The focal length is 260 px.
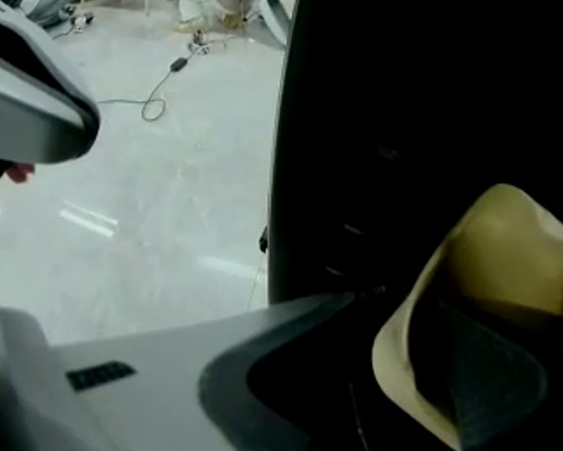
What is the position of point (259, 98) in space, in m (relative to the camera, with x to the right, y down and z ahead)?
(-0.142, -0.626, 1.291)

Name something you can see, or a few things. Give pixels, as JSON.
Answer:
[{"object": "tan container", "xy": [514, 261]}]

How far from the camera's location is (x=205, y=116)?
1181 millimetres

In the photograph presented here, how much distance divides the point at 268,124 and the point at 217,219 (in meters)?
0.524

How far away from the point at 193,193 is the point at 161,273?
28.9cm

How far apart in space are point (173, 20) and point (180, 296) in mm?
2132

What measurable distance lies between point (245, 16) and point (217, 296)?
1.948 metres

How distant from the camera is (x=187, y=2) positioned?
60.90 inches

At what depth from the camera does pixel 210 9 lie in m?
1.555

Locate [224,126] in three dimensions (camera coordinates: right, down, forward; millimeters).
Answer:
(-264, -412, 1152)

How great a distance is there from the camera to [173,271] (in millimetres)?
806

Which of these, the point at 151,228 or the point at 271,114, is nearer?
the point at 151,228

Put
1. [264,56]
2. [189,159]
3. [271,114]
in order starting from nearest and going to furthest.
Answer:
1. [189,159]
2. [271,114]
3. [264,56]

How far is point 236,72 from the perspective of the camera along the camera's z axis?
4.650 ft

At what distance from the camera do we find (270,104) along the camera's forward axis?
1.271m

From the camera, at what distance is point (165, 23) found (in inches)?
69.26

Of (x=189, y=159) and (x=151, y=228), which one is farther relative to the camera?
(x=189, y=159)

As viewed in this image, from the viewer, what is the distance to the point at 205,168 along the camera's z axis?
3.333ft
